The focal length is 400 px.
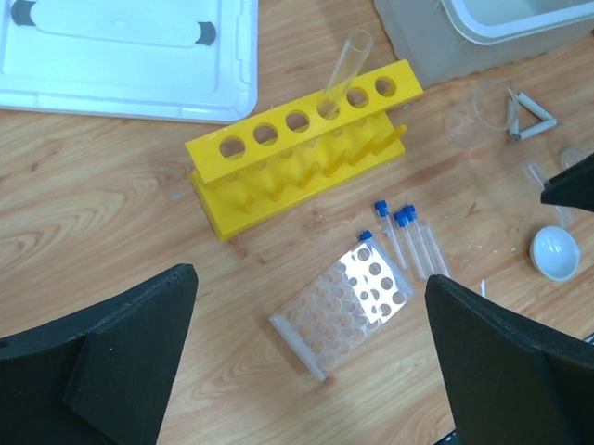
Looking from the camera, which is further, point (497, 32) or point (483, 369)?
point (497, 32)

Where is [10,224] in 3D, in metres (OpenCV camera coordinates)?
(-0.271, 0.002, 0.385)

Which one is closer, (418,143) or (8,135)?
(8,135)

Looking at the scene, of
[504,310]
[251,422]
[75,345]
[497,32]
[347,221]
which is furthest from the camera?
[347,221]

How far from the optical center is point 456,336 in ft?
0.375

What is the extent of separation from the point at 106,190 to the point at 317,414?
0.311 m

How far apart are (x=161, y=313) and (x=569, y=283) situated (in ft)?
1.737

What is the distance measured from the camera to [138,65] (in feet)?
1.415

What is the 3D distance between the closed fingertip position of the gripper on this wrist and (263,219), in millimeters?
275

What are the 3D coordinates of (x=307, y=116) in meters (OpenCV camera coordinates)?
(0.010, -0.096, 0.362)

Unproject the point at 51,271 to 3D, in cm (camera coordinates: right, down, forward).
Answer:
(-23.2, 4.6, 38.4)

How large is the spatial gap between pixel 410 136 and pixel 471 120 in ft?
0.292

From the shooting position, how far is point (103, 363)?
3.40 inches

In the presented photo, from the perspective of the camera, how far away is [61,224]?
1.290 ft

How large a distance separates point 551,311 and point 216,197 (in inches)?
16.46

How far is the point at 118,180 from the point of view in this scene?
41.0cm

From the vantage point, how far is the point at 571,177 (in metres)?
0.328

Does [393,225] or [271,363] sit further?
[393,225]

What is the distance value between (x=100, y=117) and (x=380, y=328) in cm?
36.9

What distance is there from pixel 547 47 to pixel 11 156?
2.046 feet

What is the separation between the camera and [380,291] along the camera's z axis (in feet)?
1.385

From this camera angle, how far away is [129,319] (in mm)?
98

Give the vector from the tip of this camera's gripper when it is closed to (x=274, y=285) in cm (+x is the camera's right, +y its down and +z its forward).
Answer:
(-2.8, 4.5, 27.0)

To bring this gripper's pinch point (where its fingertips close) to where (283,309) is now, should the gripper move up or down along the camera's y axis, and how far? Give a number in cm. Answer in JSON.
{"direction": "down", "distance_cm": 6.9}

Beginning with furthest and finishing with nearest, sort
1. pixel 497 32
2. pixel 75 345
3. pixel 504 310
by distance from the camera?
pixel 497 32 → pixel 504 310 → pixel 75 345

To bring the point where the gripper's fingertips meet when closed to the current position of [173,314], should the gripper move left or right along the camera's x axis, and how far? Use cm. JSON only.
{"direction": "left", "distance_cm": 4.4}

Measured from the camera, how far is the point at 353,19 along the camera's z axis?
0.494 metres
